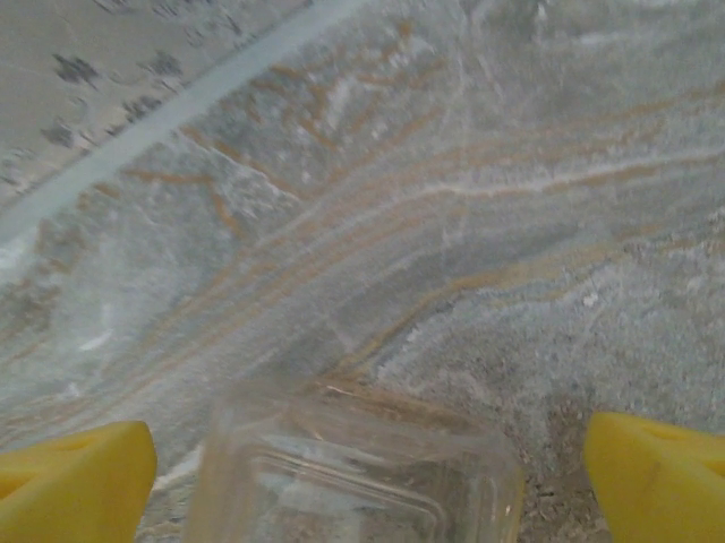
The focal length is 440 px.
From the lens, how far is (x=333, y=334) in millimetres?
133

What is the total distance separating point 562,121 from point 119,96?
0.538 feet

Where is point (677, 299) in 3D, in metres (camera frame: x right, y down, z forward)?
(0.082, 0.007, 0.115)

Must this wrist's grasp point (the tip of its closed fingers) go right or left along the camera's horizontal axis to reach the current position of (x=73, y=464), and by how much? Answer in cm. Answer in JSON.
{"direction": "left", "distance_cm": 4.9}

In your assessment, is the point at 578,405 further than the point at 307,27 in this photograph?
No

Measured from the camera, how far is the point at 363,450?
0.124 metres

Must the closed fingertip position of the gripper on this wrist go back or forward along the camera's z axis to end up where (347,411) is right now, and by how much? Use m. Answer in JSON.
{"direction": "forward", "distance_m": 0.034}

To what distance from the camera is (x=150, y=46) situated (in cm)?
16.5

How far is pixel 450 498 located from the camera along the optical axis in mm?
117

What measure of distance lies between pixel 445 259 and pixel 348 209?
0.035 m

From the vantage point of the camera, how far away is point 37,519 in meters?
0.063

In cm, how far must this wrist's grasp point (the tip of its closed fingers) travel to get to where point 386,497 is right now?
3.8

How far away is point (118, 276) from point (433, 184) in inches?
4.44

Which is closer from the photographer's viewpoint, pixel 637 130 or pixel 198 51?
pixel 637 130

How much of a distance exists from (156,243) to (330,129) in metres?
0.072

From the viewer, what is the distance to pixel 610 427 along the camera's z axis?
0.276 ft

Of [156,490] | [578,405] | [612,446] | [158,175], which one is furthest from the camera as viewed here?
[158,175]

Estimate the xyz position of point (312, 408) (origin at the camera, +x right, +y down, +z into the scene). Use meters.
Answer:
(-0.015, 0.040, 0.130)

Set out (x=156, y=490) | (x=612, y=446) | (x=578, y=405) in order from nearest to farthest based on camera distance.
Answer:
(x=612, y=446), (x=578, y=405), (x=156, y=490)

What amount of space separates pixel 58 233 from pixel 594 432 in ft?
0.605

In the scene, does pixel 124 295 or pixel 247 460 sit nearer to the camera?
pixel 247 460

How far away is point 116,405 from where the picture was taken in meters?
0.144

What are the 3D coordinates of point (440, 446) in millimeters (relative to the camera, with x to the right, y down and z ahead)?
(21, 48, 120)

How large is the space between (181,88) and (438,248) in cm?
11.7

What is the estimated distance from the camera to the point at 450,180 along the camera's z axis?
0.135 meters

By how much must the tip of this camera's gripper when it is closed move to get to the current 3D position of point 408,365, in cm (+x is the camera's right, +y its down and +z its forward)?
(1.2, -0.9, 3.3)

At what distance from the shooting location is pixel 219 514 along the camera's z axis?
12.9cm
